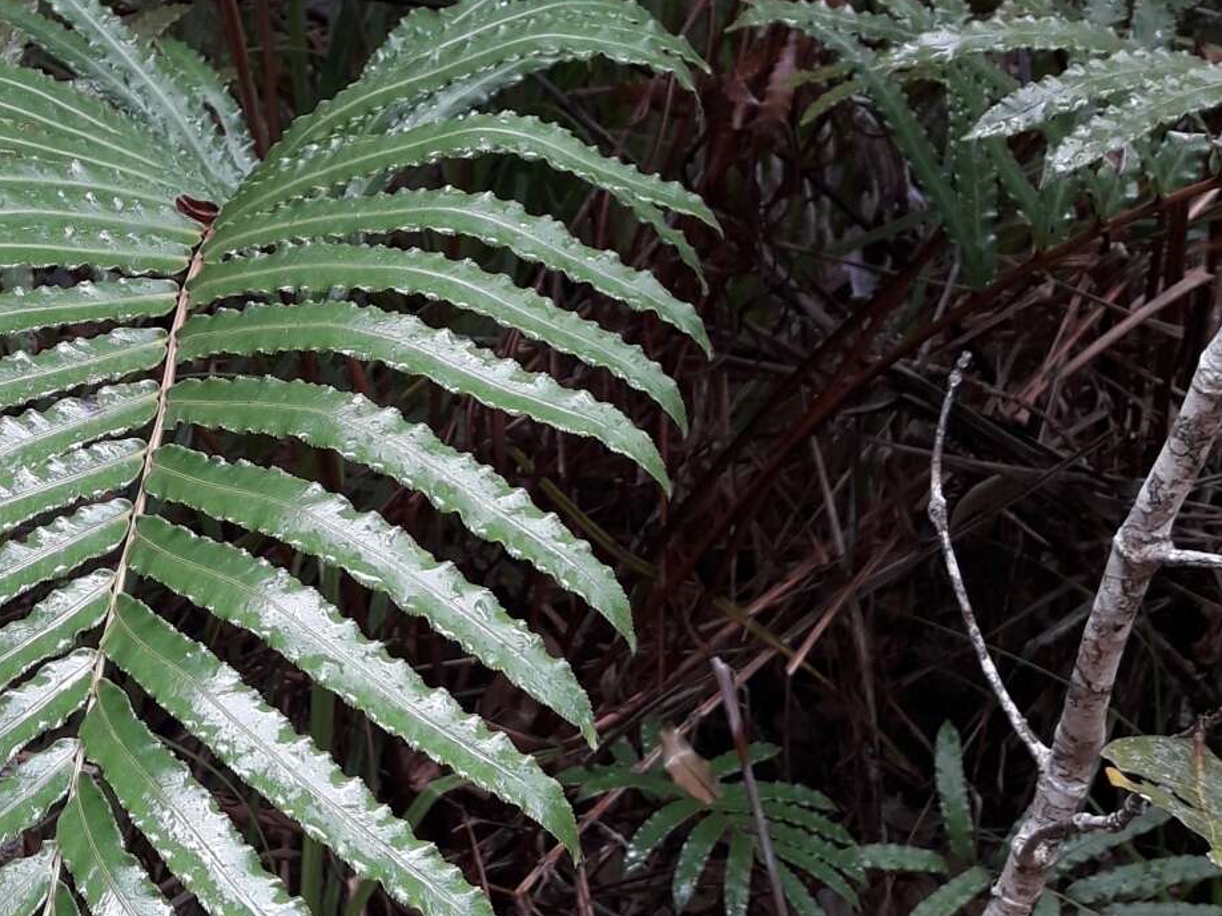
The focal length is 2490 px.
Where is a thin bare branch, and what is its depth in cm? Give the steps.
Pixel: (956, 570)
Edges: (951, 373), (1038, 766)
Size in the image = sqrt((1038 - 951)^2 + (766 - 373)^2) = 403 px
Physical size: about 17.6 cm
Depth = focal length * physical size / size in the image = 2490 * 17.6 / 403 = 108.7 cm
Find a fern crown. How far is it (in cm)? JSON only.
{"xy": [84, 610], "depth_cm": 97.5}
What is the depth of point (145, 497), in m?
1.014
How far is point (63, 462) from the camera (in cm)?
103.7
